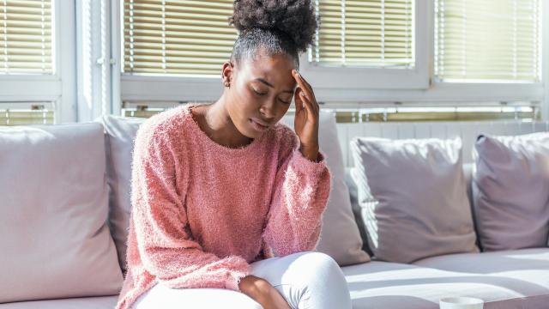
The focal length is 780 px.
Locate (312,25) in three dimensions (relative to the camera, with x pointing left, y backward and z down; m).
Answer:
(-0.09, -1.75, -0.29)

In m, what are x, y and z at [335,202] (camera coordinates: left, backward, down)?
(-0.20, -2.53, 0.16)

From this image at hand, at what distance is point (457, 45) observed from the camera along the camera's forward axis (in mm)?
3459

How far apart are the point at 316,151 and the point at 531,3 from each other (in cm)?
230

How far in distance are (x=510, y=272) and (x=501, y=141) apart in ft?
2.52

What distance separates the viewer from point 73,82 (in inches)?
104

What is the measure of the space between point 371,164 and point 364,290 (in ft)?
2.21

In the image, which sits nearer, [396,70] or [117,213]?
[117,213]

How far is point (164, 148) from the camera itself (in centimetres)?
168

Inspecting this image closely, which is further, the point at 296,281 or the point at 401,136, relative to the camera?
the point at 401,136

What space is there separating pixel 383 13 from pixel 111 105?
1.26m

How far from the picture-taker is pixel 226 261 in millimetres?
1619

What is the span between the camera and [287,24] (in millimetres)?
1712

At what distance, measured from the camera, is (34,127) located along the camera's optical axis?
2.16m

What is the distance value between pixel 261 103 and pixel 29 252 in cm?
78

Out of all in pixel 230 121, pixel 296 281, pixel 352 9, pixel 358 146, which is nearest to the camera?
pixel 296 281

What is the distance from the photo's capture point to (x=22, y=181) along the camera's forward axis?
2.04 m

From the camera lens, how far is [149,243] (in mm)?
1637

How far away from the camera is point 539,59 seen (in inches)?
145

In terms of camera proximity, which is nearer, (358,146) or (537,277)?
(537,277)

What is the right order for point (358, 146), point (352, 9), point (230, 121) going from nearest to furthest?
point (230, 121)
point (358, 146)
point (352, 9)

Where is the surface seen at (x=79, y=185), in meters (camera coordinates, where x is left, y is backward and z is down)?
(0.53, -2.12, 0.09)

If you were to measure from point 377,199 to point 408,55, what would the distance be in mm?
916
